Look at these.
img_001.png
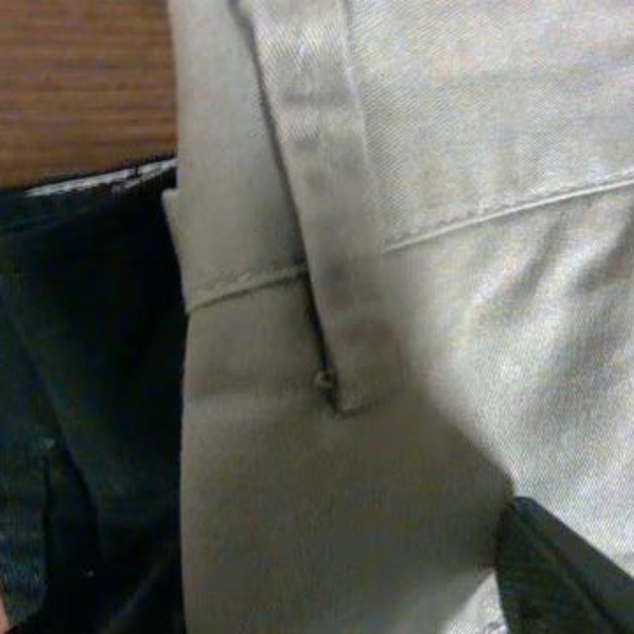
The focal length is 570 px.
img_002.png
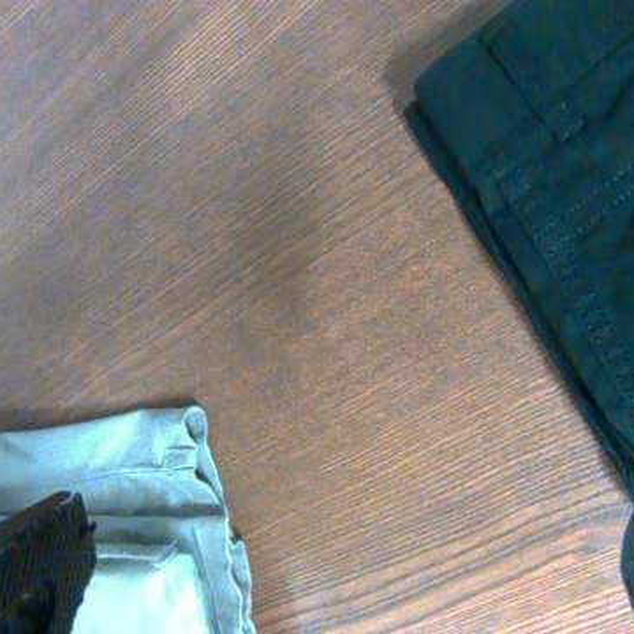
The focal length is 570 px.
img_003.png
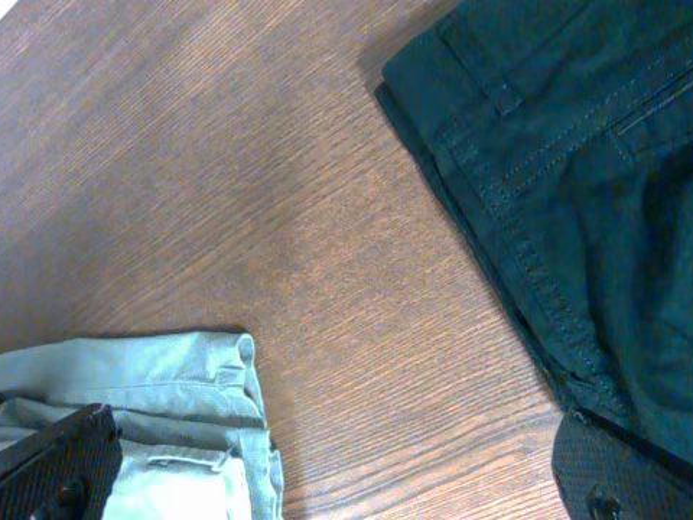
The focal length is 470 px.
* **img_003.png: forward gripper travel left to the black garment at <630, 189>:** 129 millimetres
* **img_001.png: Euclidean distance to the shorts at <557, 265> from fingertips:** 54 millimetres
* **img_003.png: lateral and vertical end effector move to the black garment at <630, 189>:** right 129 millimetres / up 13 millimetres
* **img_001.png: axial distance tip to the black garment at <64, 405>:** 5 millimetres
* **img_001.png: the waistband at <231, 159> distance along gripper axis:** 14 millimetres
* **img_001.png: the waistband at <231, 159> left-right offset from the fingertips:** left 19 millimetres
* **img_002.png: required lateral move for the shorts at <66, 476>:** left
